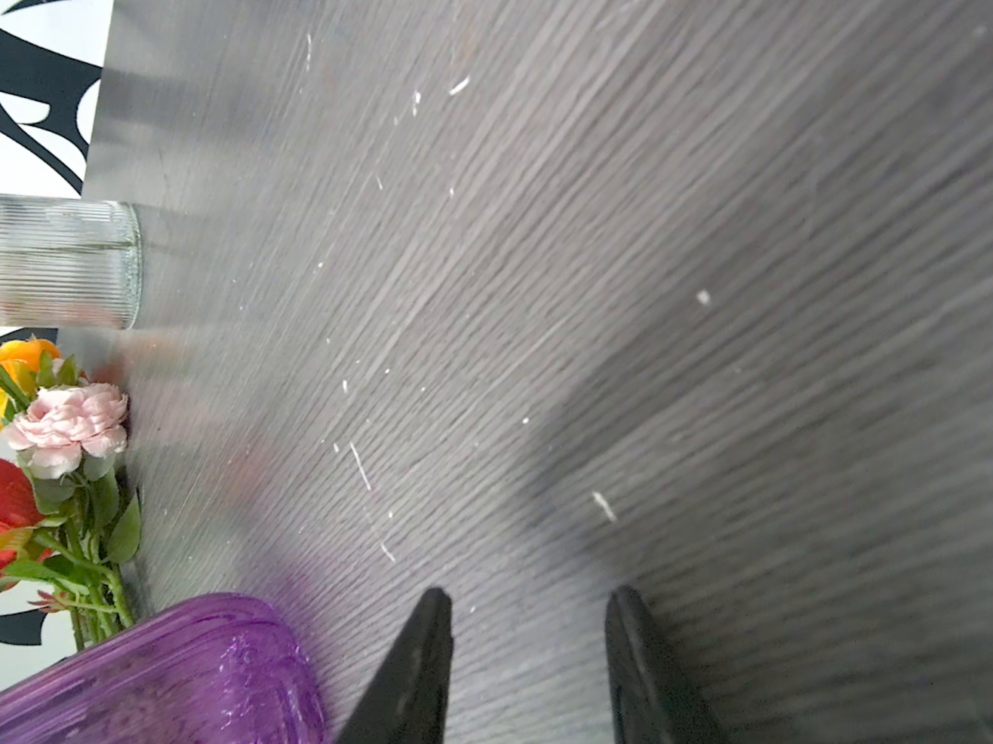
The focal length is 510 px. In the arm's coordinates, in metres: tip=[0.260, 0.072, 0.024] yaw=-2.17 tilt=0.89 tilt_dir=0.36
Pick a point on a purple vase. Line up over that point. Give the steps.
Purple vase: pixel (195, 693)
Going straight down, the gripper lands at: (579, 584)
Error right in the picture ≈ -0.132 m
Error up in the picture ≈ -0.064 m
Picture right, in the arm's axes = (cos(yaw), sin(yaw)) = (cos(-2.17), sin(-2.17)) = (-0.564, -0.826)
Picture up, in the arm's axes = (-sin(yaw), cos(yaw)) = (0.826, -0.564)
Move = error right · picture right + error up · picture up = -0.132 · (-0.564, -0.826) + (-0.064) · (0.826, -0.564) = (0.022, 0.145) m
Goal = tip + move = (0.260, 0.072) + (0.022, 0.145) = (0.282, 0.217) m
Length of the move = √(0.022² + 0.145²) = 0.147 m
Lined up before moving (within 0.02 m)? 0.147 ≥ 0.02, so no
